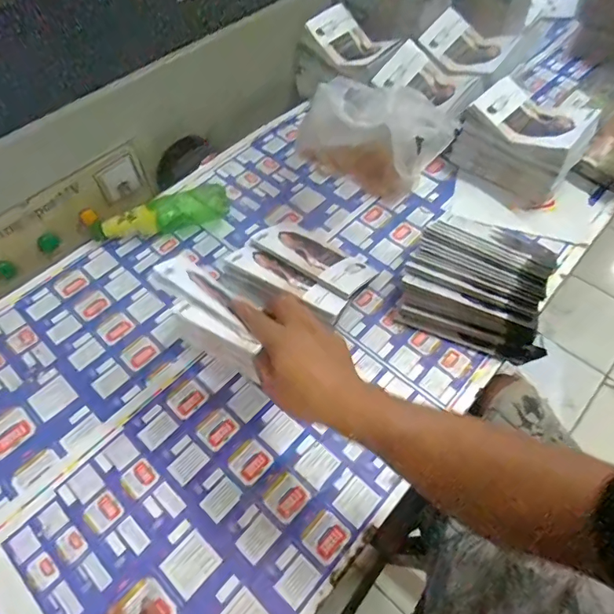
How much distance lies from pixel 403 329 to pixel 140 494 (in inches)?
15.37

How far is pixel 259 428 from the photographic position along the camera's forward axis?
559 mm

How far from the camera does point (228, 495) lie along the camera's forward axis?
0.515 meters

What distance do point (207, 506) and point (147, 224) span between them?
0.433m

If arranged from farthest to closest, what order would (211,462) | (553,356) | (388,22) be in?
(553,356) → (388,22) → (211,462)

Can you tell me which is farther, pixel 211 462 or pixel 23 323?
pixel 23 323

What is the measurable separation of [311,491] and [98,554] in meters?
0.236

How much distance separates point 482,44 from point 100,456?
96.0 centimetres

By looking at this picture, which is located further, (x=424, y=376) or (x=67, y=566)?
(x=424, y=376)

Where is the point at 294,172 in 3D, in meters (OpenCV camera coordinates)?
(-0.023, -0.243, 0.818)

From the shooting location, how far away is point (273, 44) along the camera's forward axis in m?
0.895

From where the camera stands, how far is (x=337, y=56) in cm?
87.9

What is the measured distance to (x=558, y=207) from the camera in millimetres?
796

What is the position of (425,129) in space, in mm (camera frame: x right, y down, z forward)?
(175, -262, 671)

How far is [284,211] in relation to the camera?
0.763 metres

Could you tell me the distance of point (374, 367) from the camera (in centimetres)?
59.7

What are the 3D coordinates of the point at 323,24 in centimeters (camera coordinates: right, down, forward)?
(3.1, -55.2, 88.6)

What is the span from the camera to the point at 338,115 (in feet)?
1.982

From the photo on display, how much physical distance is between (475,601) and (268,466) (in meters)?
0.249

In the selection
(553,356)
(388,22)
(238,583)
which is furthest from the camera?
(553,356)

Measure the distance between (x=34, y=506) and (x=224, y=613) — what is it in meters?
0.244

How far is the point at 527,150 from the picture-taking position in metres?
0.722

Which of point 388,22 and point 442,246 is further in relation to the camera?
point 388,22
